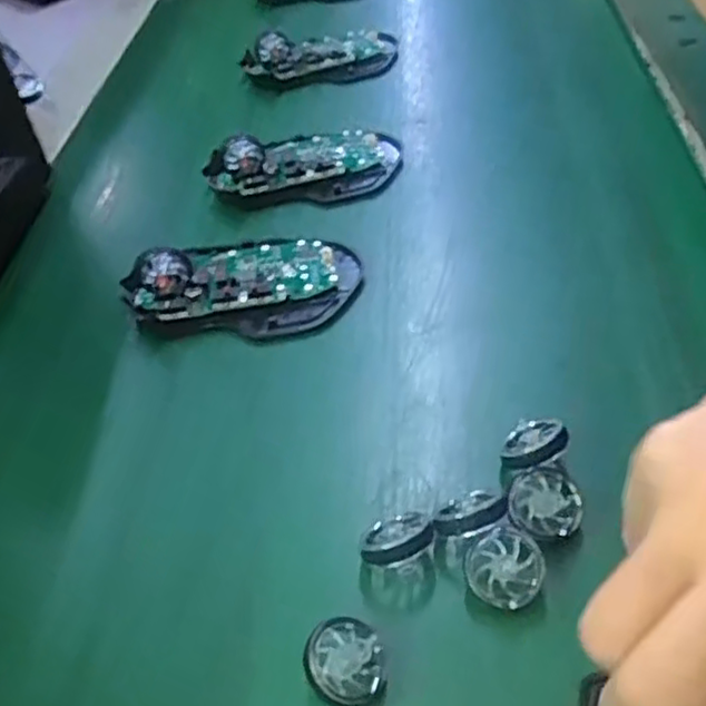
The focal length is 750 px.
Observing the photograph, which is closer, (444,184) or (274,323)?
(274,323)

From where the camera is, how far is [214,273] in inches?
15.08

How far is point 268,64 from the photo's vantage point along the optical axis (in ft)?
1.84

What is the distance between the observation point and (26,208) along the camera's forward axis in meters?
0.48

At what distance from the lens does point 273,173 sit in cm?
44.4

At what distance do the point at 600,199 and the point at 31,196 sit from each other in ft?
1.17

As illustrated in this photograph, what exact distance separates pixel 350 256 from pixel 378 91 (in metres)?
0.21

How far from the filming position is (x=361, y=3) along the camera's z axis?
68.4 cm

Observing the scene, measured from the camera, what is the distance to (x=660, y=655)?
0.522ft

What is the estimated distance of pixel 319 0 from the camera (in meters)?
0.68

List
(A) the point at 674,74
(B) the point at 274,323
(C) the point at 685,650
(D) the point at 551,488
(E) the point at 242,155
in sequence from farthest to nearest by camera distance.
(A) the point at 674,74
(E) the point at 242,155
(B) the point at 274,323
(D) the point at 551,488
(C) the point at 685,650

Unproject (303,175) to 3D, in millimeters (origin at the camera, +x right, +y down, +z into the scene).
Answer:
(-29, -105, 445)

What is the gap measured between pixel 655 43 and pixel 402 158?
237 mm

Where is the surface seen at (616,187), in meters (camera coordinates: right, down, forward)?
(0.159, -0.100, 0.453)

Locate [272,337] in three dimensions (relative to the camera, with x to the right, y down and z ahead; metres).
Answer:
(-0.039, -0.007, 0.359)

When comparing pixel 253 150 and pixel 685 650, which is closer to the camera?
pixel 685 650

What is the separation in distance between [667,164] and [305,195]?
218 mm

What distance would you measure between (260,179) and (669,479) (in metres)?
0.33

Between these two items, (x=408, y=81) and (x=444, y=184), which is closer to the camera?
(x=444, y=184)

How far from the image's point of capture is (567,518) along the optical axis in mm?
264

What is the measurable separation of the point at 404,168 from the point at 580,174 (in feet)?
0.36

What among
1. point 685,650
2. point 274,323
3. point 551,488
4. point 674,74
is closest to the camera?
point 685,650

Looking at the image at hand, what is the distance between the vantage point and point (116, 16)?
0.75 metres
